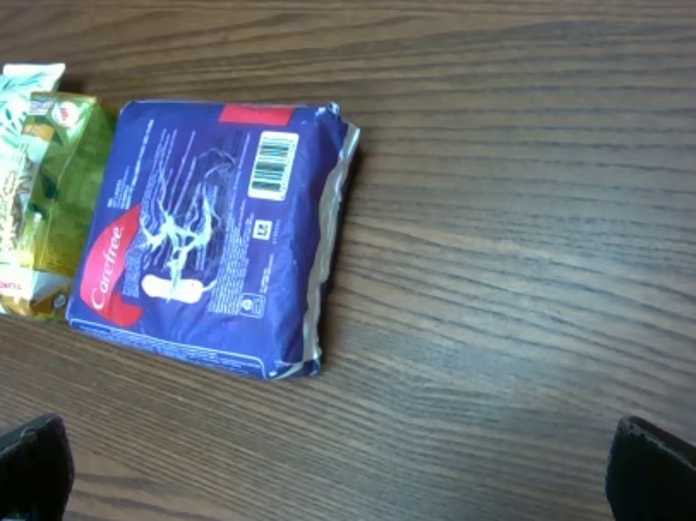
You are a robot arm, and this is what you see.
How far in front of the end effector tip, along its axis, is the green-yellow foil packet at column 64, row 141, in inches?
9.3 inches.
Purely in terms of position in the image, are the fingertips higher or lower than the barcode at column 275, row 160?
Lower.
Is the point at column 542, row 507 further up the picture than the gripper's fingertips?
No.
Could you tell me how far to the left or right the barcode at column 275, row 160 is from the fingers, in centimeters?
Left: 2.9 centimeters.
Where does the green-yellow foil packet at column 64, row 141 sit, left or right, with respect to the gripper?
Left.
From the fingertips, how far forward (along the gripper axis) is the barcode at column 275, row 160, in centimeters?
17.8 centimeters.
